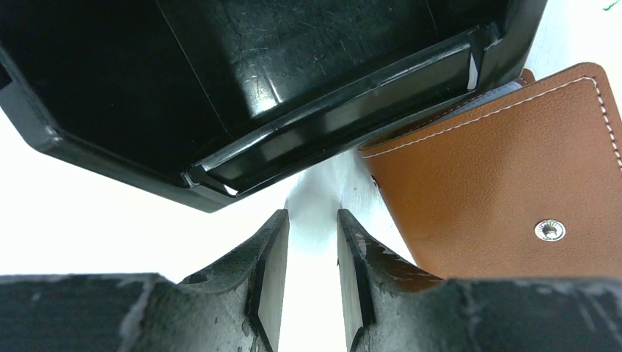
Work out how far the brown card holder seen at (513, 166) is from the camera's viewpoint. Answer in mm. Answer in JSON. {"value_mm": 105}
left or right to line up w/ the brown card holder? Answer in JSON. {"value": "right"}
